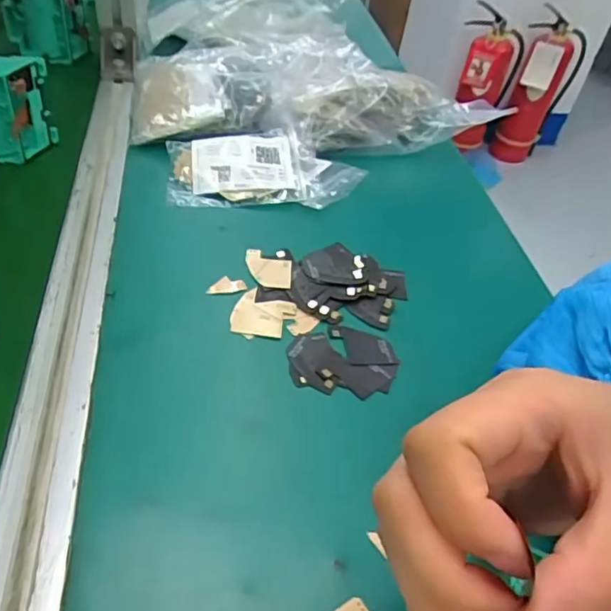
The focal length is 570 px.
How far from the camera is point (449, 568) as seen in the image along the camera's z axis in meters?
0.153

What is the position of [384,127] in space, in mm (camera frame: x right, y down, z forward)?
(68, -159, 523)

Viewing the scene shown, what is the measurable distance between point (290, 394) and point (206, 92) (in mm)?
299

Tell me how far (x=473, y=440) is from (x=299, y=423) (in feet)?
0.527

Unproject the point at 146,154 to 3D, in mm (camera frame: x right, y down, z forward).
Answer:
(-133, -125, 465)

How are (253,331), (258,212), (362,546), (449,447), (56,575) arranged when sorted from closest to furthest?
(449,447) → (56,575) → (362,546) → (253,331) → (258,212)

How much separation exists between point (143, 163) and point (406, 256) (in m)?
0.225

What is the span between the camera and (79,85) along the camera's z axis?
601 mm

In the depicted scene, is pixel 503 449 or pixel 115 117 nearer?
pixel 503 449

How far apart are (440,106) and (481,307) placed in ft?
0.718

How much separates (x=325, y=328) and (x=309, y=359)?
0.029 metres

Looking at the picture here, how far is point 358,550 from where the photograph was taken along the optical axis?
0.256m

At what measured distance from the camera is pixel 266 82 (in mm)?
502

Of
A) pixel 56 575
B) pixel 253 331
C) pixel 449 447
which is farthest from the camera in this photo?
pixel 253 331

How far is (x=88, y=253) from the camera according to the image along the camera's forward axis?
376 millimetres

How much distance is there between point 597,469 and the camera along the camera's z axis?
0.545 ft

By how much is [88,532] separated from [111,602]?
3.3 cm

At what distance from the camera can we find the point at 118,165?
0.456m

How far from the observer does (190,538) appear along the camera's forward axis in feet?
0.826

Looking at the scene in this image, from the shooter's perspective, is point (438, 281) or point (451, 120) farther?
point (451, 120)

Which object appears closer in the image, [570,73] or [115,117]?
[115,117]

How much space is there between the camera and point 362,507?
270 mm

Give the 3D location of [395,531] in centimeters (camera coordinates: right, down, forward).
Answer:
(2.5, 6.3, 16.0)
